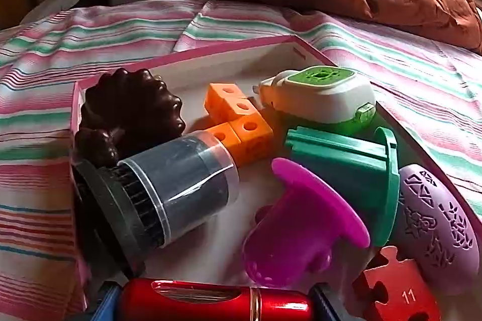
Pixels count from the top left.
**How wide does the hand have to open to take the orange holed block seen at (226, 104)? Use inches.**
1.1 in

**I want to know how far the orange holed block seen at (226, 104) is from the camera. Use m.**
0.185 m

